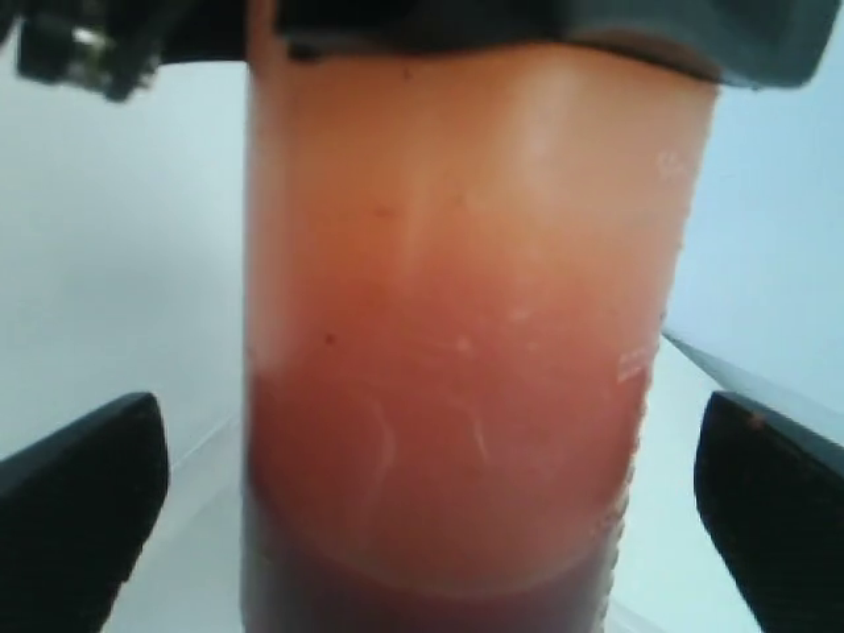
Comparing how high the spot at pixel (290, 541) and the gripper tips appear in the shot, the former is lower.
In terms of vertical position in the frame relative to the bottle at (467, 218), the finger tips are further down.
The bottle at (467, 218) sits 0.062 metres from the gripper's fingertips.
